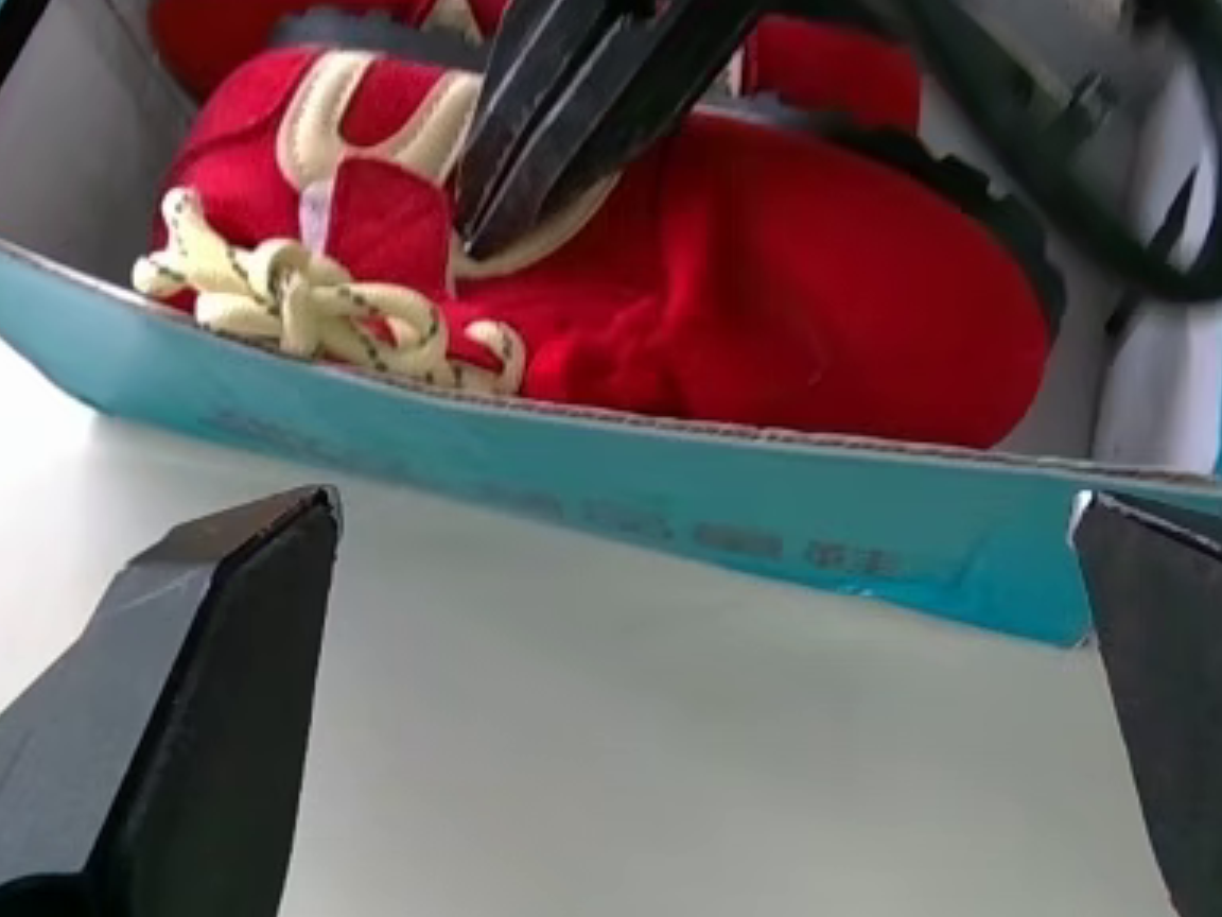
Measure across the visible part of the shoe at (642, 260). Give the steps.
Real size ≈ 16.2 cm
Edge pixels: (172, 182), (1054, 329)
Apparent size = sqrt((1054 - 172)^2 + (329 - 182)^2) = 894 px
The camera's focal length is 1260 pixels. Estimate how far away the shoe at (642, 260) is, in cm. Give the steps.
Distance from the camera = focal length * real size / apparent size = 1260 * 16.2 / 894 = 22.8 cm
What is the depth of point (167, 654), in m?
0.07
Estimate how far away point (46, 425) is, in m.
0.25
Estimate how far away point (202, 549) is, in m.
0.08
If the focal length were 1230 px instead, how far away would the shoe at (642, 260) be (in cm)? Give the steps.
Distance from the camera = focal length * real size / apparent size = 1230 * 16.2 / 894 = 22.3 cm
